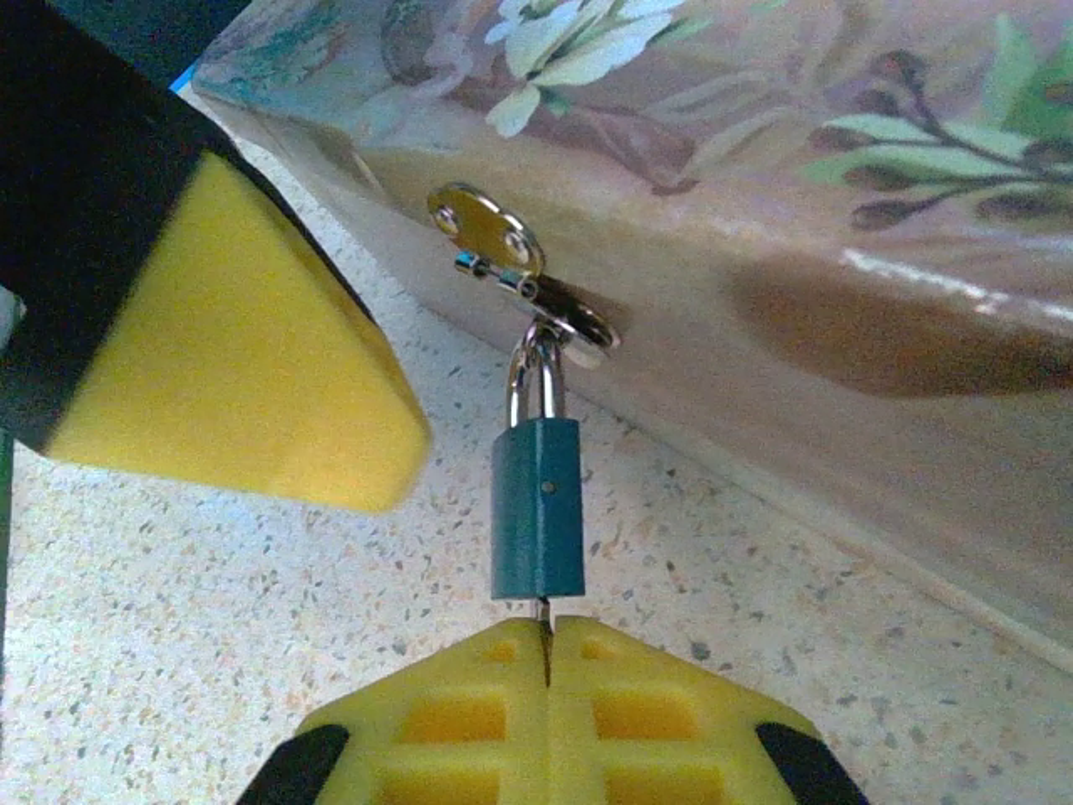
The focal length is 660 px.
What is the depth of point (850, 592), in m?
0.114
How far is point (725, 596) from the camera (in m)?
0.124
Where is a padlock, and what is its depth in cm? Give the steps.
Location: (539, 552)
Edge pixels: (538, 321), (538, 597)
Span in the image = 597 - 321 = 276 px
Real span: about 3.9 cm
Distance = focal length * real span / span in the image = 660 * 3.9 / 276 = 9.3 cm
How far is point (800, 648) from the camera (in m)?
0.114
